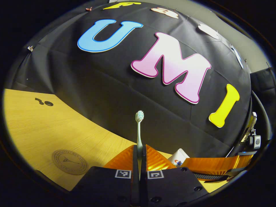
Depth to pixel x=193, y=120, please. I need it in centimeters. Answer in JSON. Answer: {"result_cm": 38.7}
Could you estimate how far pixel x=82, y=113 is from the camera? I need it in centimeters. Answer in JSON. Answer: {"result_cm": 43.5}
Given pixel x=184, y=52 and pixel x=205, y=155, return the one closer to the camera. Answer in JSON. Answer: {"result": "pixel x=184, y=52"}
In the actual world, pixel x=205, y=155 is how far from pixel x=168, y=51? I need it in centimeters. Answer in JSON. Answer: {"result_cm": 77.3}
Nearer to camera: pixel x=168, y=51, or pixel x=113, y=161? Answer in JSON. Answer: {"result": "pixel x=113, y=161"}
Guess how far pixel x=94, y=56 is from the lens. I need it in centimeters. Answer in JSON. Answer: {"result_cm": 34.2}
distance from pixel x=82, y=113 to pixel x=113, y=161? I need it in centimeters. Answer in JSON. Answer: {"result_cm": 44.5}
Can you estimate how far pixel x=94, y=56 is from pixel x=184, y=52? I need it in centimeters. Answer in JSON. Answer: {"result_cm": 42.8}
